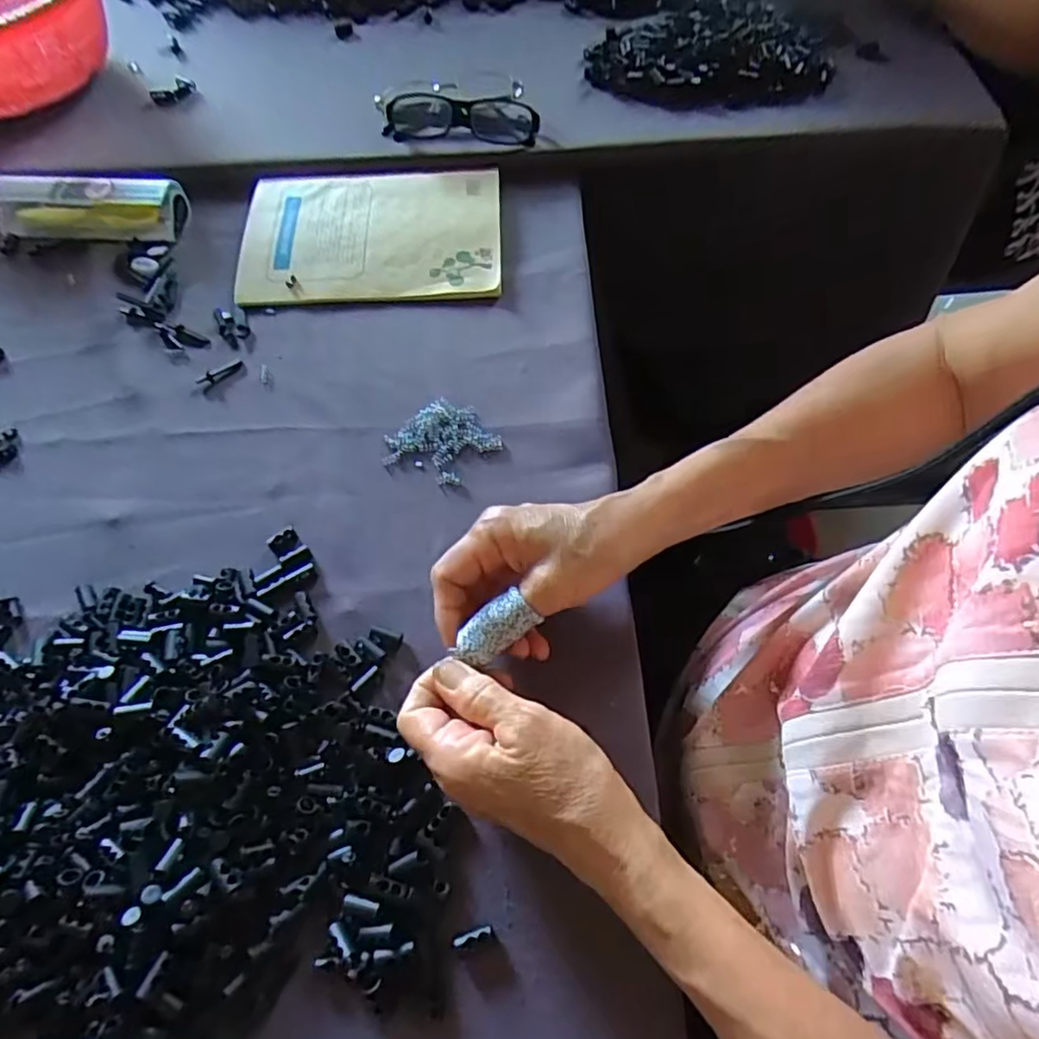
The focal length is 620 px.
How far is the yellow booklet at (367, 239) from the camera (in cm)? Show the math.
Opposite edges: (239, 245), (501, 235)
Physical span: about 21.4 cm
Span in pixels = sqrt((501 - 239)^2 + (245 - 235)^2) = 262 px
Distance = focal length * physical span / span in pixels = 620 * 21.4 / 262 = 50.6 cm
